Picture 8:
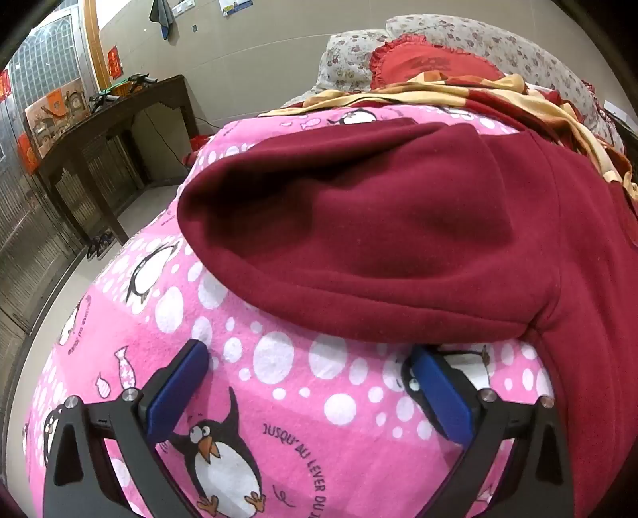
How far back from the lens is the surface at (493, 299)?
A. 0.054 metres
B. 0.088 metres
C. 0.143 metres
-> B
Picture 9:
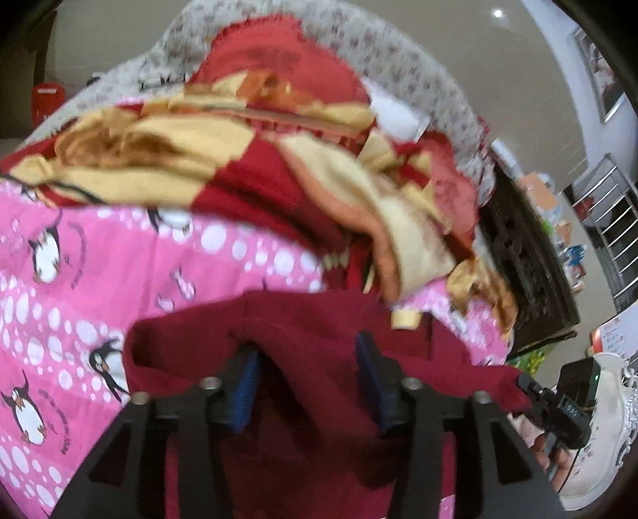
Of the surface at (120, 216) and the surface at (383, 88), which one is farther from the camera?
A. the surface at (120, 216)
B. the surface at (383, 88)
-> B
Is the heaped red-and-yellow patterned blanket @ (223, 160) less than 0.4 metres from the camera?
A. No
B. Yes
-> B
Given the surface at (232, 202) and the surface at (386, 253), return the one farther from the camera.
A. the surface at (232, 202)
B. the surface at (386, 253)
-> B
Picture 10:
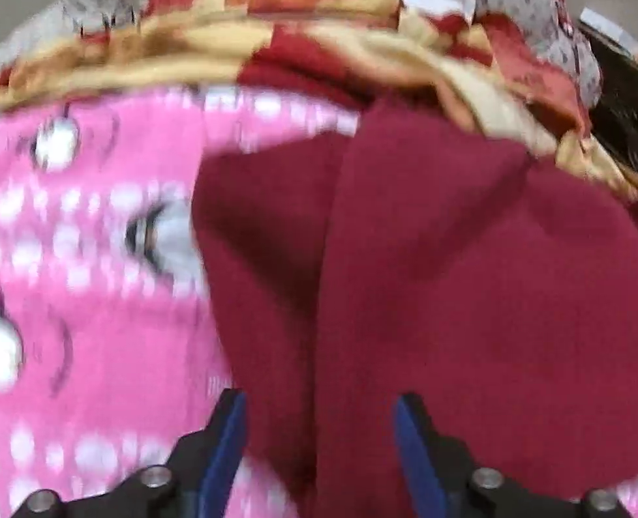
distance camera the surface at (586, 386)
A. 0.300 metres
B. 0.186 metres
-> B
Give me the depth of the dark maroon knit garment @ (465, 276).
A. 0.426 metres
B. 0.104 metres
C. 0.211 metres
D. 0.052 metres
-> C
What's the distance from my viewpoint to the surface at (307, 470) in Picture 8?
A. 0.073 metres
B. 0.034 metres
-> A
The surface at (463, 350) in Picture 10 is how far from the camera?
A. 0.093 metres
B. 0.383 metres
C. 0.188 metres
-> C
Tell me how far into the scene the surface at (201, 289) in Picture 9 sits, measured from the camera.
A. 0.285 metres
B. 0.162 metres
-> B
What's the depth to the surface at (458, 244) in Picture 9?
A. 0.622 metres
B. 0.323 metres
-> B
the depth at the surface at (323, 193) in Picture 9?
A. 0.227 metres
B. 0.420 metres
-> A
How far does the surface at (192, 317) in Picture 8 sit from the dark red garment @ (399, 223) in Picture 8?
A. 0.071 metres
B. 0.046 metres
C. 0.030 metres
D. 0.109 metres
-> D
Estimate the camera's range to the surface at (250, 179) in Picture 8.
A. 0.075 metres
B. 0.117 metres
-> B
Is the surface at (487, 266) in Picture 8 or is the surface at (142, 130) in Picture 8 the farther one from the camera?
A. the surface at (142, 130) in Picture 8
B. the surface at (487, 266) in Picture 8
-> A
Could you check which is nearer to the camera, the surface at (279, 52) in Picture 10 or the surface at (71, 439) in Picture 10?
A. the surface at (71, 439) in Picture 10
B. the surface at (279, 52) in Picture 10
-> A
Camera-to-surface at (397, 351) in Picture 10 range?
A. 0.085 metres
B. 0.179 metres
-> B
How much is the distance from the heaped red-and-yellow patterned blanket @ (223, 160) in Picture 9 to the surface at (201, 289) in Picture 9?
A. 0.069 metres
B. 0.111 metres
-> B
